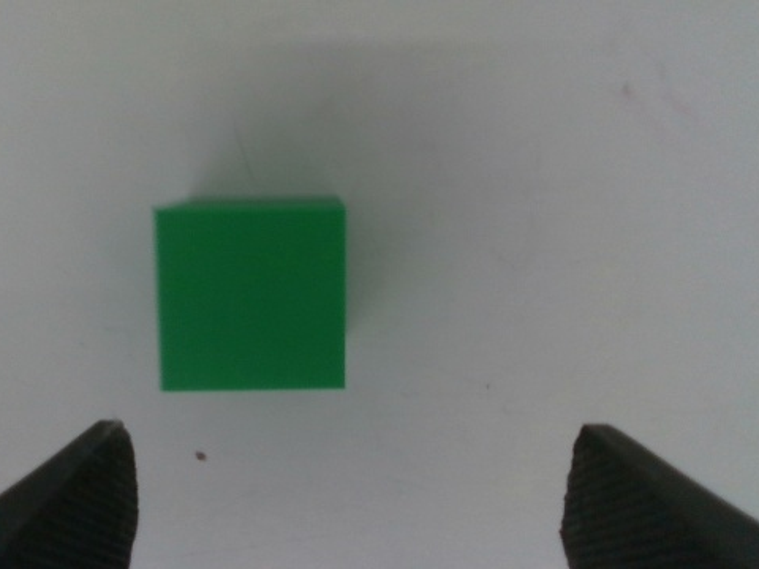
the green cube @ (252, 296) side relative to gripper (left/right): left
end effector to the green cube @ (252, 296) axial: 3.3 in
